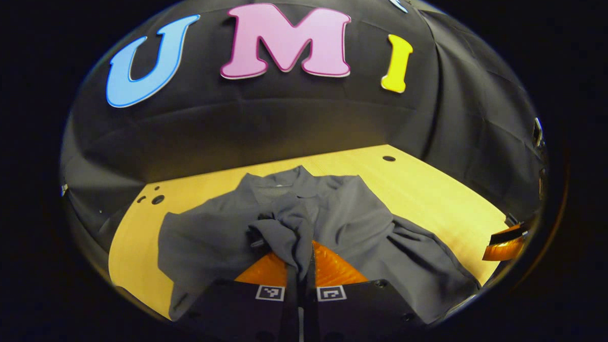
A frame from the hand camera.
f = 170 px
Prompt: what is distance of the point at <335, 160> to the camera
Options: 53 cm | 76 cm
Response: 53 cm

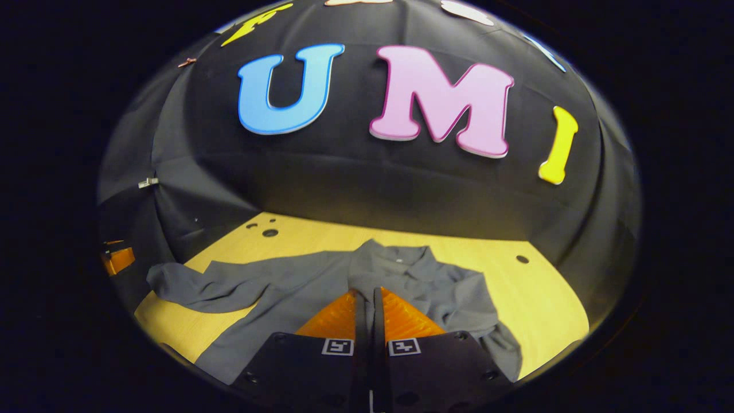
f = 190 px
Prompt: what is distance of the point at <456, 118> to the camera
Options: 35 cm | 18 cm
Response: 35 cm

